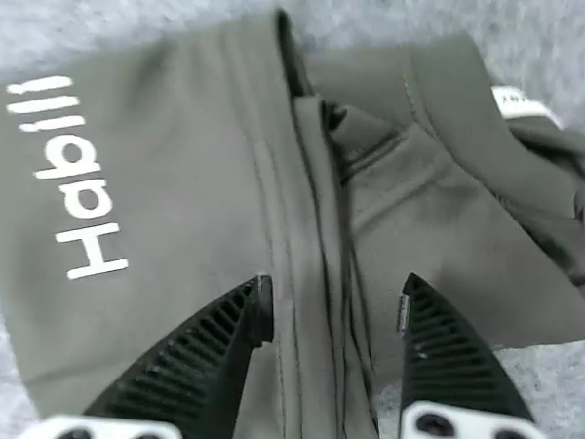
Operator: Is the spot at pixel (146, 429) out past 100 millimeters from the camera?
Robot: no
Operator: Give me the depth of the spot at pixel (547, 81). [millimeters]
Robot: 161 millimeters
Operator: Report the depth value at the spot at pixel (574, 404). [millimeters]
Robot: 199 millimeters
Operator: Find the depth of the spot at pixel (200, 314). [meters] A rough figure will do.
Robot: 0.11 meters
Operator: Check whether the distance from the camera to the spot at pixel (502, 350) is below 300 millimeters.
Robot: yes
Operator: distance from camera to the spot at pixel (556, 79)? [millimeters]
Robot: 161 millimeters
